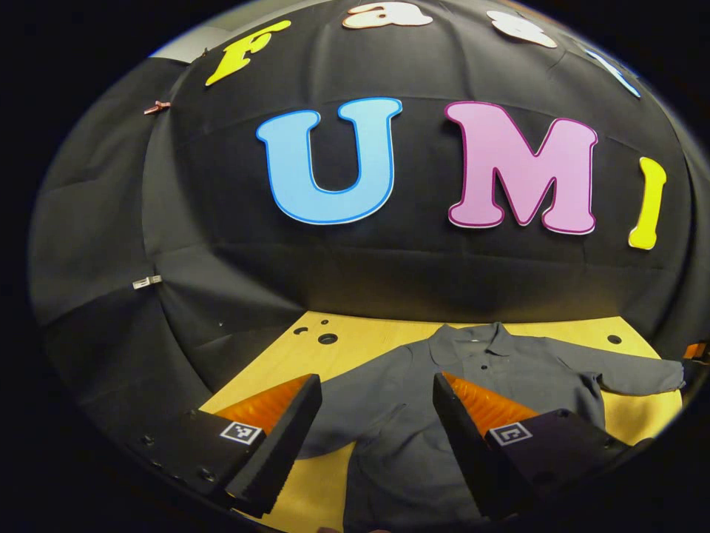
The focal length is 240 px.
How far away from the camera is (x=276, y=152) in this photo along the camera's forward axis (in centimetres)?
47.0

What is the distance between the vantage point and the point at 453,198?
42.3 centimetres

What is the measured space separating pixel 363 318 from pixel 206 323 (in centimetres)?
50.8

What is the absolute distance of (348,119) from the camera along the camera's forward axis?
393 mm

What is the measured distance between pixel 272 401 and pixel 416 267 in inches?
18.59

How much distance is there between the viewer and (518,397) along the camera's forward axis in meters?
0.296

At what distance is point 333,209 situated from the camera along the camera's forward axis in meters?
0.505

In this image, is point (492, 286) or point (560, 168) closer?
point (560, 168)

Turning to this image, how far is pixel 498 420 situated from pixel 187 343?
83.7cm

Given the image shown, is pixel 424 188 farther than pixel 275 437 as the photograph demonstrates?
Yes

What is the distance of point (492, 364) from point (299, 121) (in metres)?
0.730

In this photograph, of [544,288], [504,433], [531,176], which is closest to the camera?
[504,433]

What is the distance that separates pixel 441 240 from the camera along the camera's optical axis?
18.83 inches

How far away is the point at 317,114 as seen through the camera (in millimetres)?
404

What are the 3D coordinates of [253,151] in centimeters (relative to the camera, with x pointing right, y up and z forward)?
(-25.8, 32.0, 48.3)

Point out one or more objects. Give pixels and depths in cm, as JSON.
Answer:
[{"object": "dark grey long-sleeved shirt", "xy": [498, 363], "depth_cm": 40.2}, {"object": "yellow wooden table", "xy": [364, 337], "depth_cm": 56.6}]

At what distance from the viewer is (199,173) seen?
551 millimetres

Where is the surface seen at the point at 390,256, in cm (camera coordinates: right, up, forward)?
(8.2, 2.6, 53.5)
